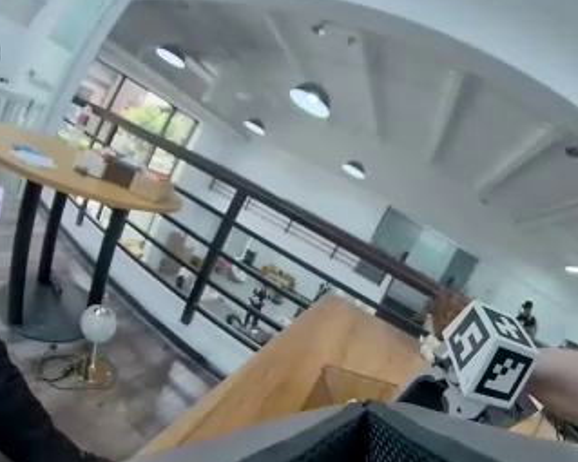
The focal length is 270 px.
Judging by eye, point x=423, y=96 is 4.9 m from the camera.
Point x=419, y=261 lies at roughly 8.0 m from the camera.
From the lens, point x=345, y=182 is about 8.4 m away.
Point x=319, y=53 appears at a camera distance of 5.1 m.
The camera sees point x=134, y=205 at a depth of 1.1 m.
The estimated depth of point x=254, y=26 from the camera is 5.0 m.
In this image, the depth of point x=357, y=183 is roughly 8.2 m.
